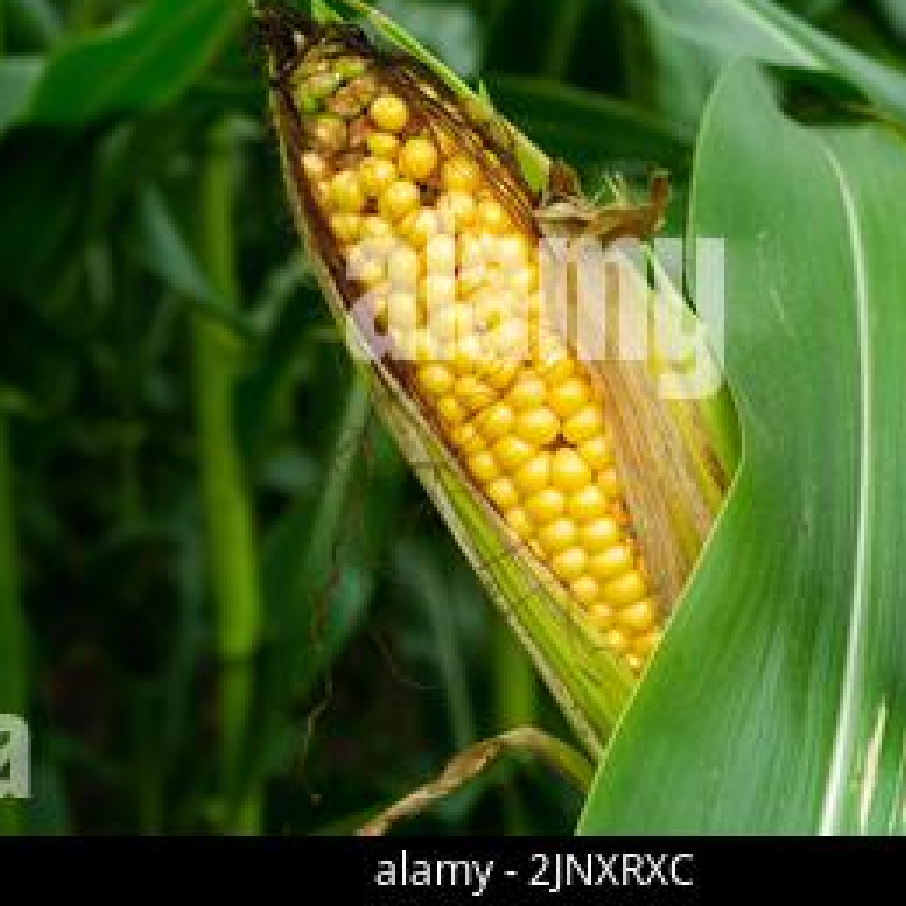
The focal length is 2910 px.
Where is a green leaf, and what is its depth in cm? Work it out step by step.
Location: (820, 491)
Opposite edges: (778, 827), (855, 127)
Span in pixels = √((855 − 778)² + (827 − 127)²) = 704 px
Actual span ≈ 15.8 cm
Depth = focal length × actual span ÷ span in pixels = 2910 × 15.8 ÷ 704 = 65.3 cm
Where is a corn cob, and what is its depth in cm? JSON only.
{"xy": [491, 351], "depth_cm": 62.0}
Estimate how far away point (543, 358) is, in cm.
62.5
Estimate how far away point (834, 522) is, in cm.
65.4
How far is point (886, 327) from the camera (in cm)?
69.3
